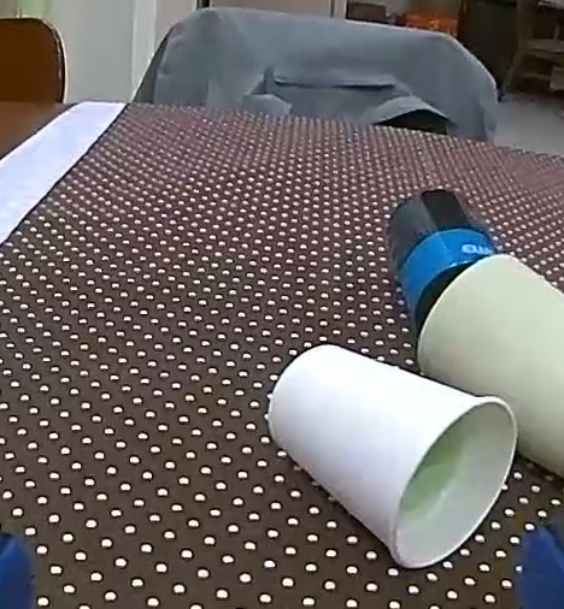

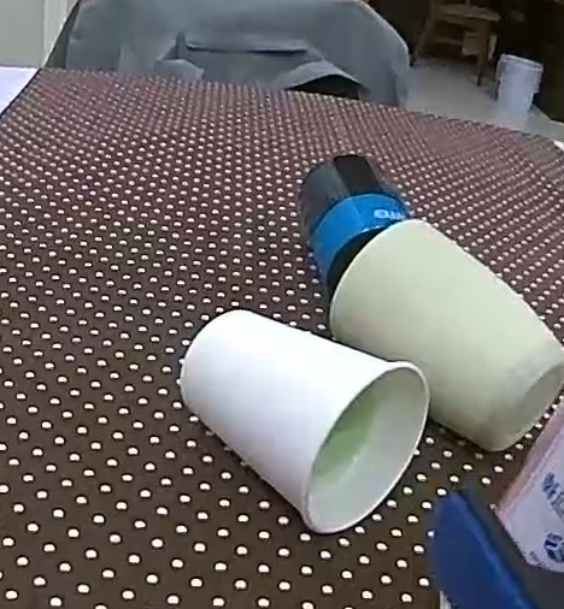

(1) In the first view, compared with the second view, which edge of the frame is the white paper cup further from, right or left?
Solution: Left
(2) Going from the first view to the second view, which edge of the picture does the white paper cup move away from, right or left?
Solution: Right
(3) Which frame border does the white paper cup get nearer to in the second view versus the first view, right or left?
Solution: Left
